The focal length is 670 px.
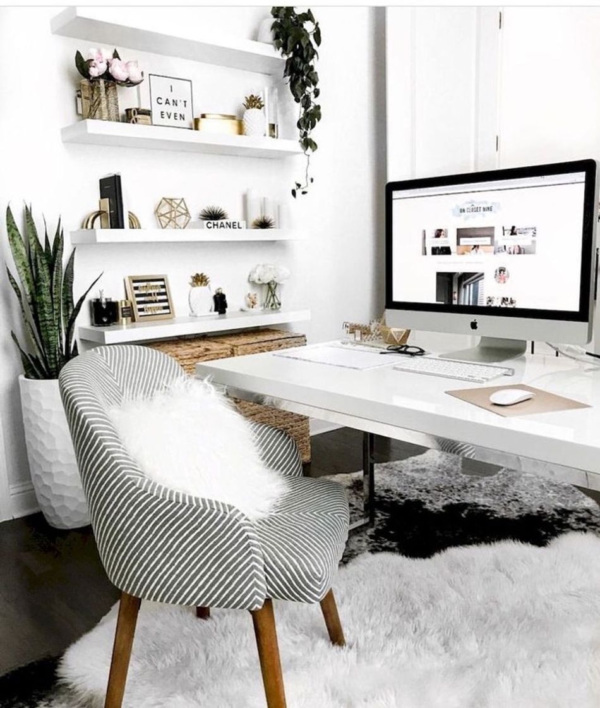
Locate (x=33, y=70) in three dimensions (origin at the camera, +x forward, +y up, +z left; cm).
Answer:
(263, 112, 105)

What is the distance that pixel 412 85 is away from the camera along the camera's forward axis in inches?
140

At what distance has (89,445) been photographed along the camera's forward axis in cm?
127

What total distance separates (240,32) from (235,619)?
8.71ft

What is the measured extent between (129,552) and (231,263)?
2235 millimetres

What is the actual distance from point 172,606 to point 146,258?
1.66 metres

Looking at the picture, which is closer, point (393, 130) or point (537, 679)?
point (537, 679)

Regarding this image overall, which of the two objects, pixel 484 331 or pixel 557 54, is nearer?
pixel 484 331

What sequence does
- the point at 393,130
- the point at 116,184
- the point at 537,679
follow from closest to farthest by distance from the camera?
1. the point at 537,679
2. the point at 116,184
3. the point at 393,130

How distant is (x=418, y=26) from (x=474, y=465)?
247 cm

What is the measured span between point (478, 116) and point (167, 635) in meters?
2.88

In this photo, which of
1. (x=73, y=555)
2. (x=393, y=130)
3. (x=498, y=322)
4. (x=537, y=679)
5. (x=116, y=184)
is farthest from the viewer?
(x=393, y=130)

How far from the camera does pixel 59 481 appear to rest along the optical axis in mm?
2480

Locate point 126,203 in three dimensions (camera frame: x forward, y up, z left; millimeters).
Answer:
(2932, 662, 765)

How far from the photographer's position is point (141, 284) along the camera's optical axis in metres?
3.00

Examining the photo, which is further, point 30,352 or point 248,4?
point 248,4

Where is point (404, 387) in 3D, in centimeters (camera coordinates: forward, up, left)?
(160, -8, -25)

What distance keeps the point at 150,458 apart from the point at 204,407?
26 cm

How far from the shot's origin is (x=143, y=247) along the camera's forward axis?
118 inches

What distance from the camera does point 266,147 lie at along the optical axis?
3133 millimetres

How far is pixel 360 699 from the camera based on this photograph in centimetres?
145

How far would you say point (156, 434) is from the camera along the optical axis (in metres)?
1.36

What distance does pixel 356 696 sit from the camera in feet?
4.81
